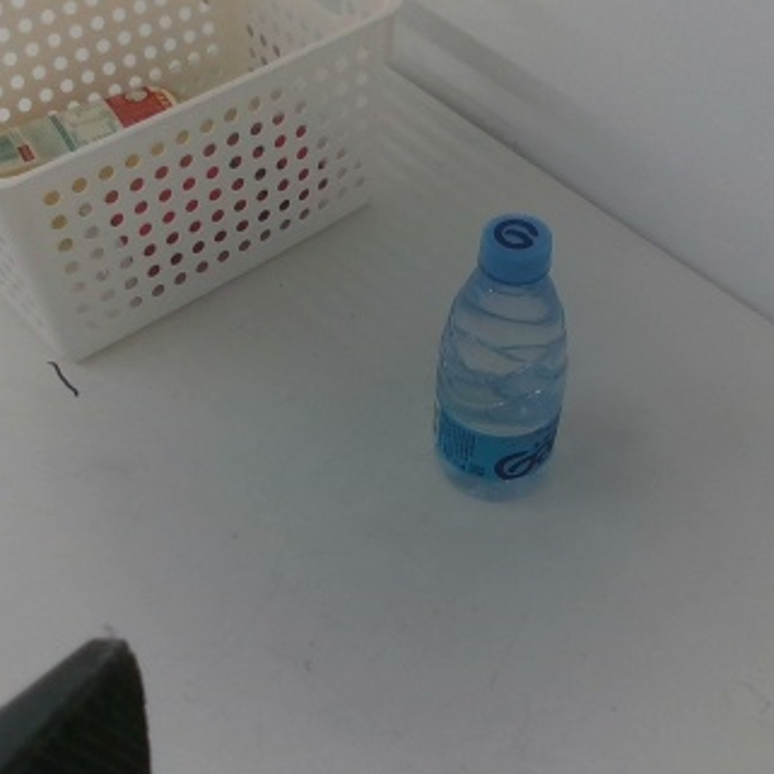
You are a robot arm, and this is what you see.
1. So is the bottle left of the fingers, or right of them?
Looks like right.
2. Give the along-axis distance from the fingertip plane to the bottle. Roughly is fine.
Estimated 15 in.
